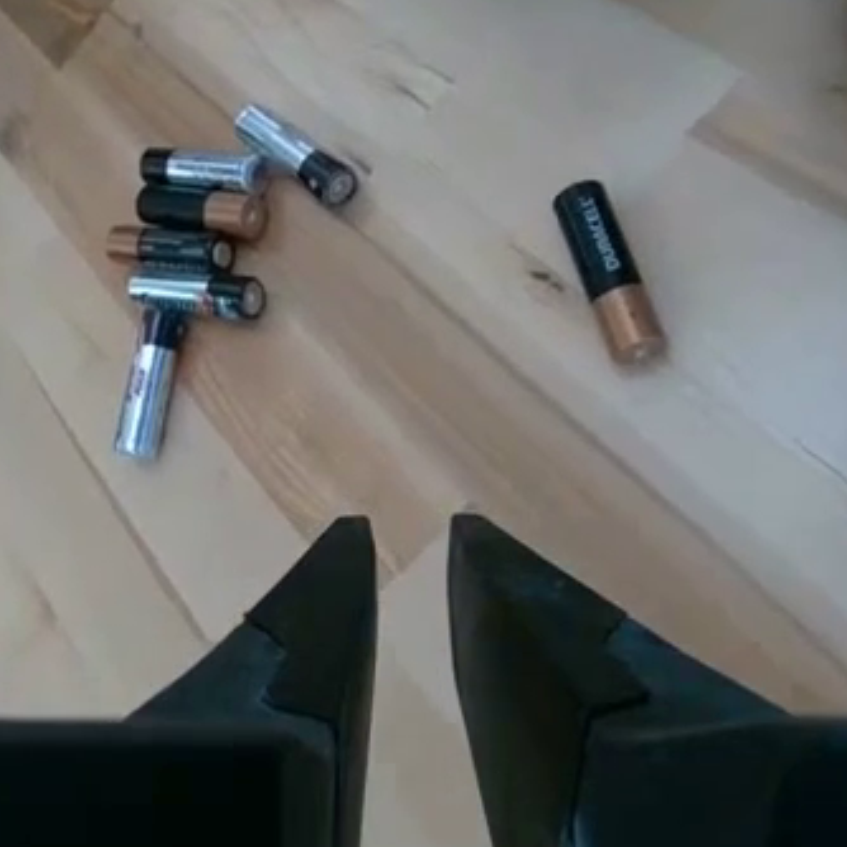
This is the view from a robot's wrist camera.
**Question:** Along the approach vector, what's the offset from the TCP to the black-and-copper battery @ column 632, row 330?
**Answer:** 10.0 centimeters

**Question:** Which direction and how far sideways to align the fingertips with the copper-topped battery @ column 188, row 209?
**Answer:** left: 5.7 centimeters

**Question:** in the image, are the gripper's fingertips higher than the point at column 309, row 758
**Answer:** yes

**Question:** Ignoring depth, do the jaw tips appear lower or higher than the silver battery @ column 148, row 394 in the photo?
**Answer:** lower

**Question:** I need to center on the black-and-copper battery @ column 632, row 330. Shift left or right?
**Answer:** right

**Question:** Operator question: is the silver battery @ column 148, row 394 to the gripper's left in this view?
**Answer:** yes

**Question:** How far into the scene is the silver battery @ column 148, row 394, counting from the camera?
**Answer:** 27.0 centimeters

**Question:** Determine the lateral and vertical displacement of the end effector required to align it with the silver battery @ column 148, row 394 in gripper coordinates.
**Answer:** left: 6.9 centimeters, down: 3.2 centimeters

